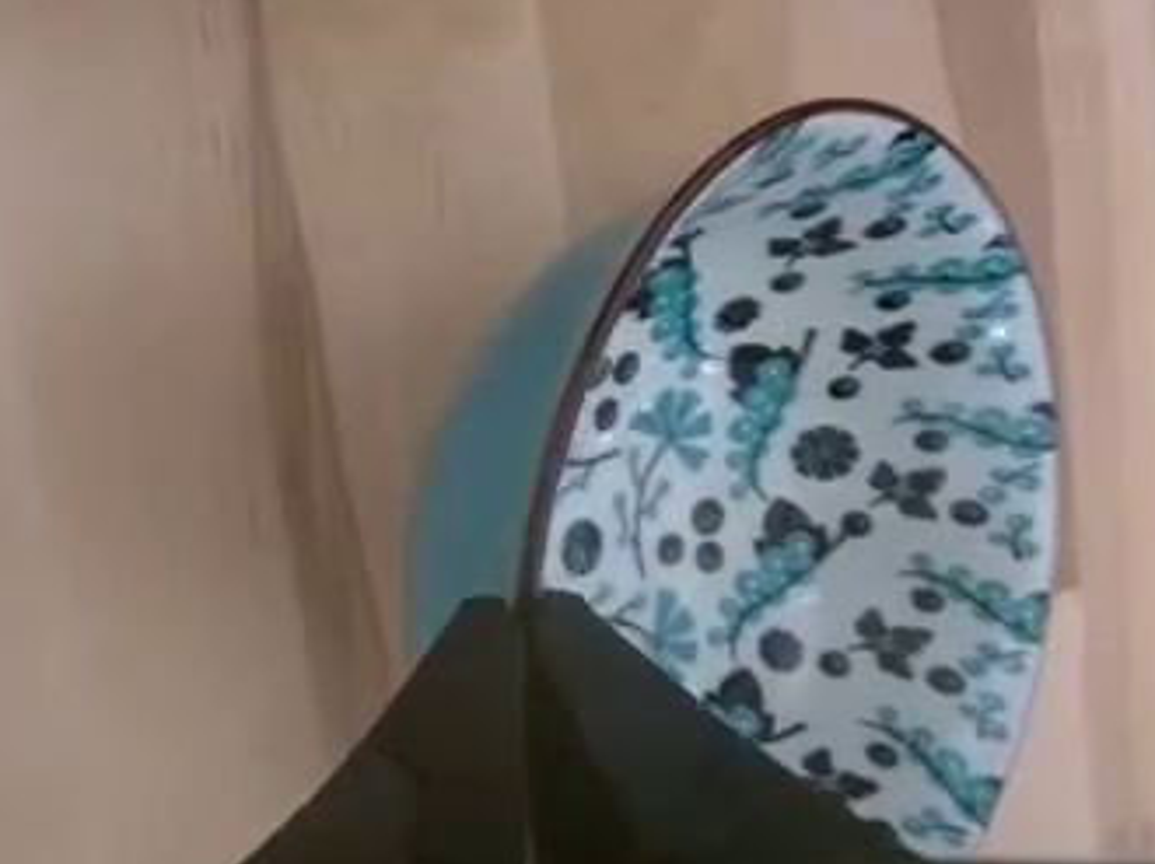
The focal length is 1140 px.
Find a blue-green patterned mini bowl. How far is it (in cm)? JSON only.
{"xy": [747, 445], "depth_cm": 18.2}
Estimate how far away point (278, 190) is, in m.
0.184
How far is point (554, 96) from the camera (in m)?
0.190
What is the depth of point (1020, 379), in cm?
16.4
